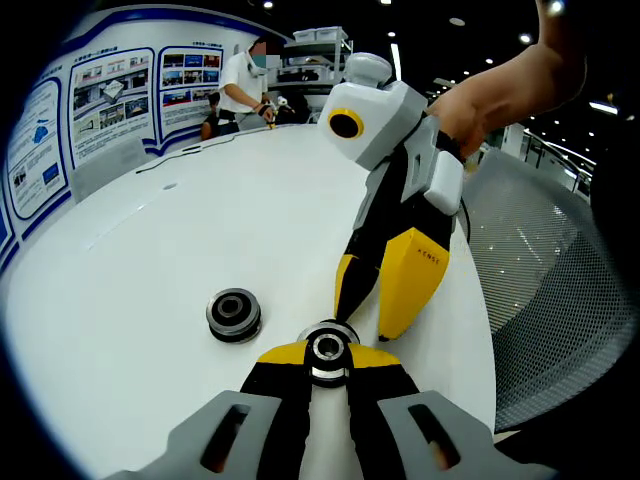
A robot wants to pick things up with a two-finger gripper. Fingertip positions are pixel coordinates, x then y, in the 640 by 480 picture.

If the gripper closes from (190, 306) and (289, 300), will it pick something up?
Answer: Yes

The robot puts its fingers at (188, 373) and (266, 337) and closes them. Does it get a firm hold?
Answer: No

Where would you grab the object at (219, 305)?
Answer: [[198, 335], [271, 303]]

